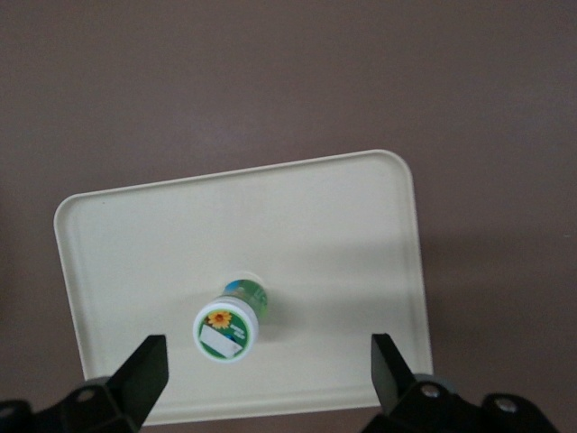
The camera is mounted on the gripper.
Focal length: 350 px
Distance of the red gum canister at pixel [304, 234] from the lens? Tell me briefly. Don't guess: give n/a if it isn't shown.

n/a

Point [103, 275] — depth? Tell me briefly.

From the lens, point [103, 275] is about 0.388 metres away.

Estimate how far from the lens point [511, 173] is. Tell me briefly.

The range from the camera to point [511, 173] is 0.349 metres.

